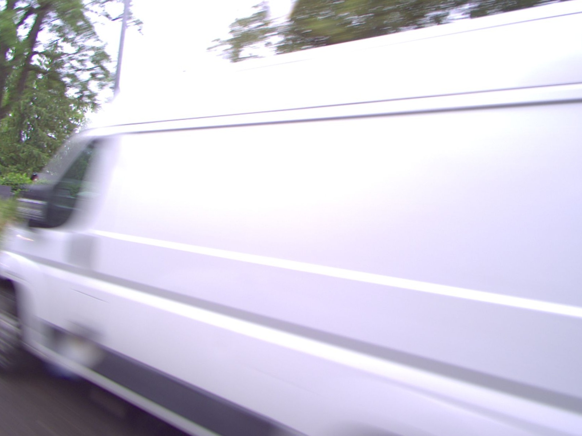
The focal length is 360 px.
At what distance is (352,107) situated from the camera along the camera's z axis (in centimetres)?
153

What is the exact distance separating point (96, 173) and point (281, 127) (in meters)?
1.44

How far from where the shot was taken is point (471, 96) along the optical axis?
1240 mm

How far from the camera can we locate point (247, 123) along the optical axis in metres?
1.94

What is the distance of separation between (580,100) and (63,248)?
3.03 meters

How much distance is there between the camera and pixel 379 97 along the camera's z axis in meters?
1.49

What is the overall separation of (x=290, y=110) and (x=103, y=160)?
1.48 metres

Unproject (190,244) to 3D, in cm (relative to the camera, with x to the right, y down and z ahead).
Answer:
(-56, 14, 199)

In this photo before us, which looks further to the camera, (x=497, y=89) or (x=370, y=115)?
(x=370, y=115)

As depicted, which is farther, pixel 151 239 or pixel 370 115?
pixel 151 239

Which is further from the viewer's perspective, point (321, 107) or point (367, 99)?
point (321, 107)

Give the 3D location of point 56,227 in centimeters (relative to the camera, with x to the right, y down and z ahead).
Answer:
(-180, 7, 277)

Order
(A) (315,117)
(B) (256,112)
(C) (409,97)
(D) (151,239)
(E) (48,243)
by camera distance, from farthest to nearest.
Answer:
1. (E) (48,243)
2. (D) (151,239)
3. (B) (256,112)
4. (A) (315,117)
5. (C) (409,97)

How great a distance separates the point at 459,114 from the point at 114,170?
212 centimetres

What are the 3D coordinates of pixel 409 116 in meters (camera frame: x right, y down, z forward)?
(0.45, -0.37, 1.37)

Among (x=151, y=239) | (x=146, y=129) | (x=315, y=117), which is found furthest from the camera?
(x=146, y=129)

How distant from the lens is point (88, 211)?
2469 mm

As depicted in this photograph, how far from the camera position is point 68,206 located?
2.67 metres

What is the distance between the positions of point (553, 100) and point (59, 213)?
10.2 feet

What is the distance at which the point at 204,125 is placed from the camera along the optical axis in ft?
6.90

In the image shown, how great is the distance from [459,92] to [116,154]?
217 centimetres

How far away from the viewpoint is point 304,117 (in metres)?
1.71

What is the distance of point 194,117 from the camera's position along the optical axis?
7.10ft
